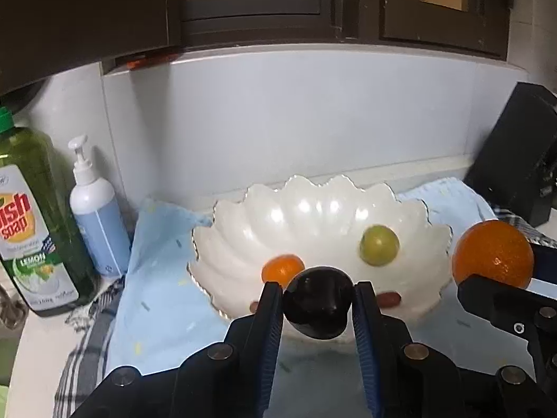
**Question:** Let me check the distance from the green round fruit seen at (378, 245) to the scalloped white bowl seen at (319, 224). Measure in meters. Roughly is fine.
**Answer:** 0.10 meters.

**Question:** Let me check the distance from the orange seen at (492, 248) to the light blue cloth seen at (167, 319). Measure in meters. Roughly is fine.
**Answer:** 0.32 meters.

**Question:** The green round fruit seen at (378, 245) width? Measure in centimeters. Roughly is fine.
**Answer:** 5 centimeters.

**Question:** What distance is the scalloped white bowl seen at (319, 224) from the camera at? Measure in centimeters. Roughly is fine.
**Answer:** 45 centimeters.

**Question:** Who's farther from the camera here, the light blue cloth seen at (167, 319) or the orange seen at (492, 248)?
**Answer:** The light blue cloth.

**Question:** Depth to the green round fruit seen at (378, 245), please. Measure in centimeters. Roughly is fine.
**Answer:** 37 centimeters.

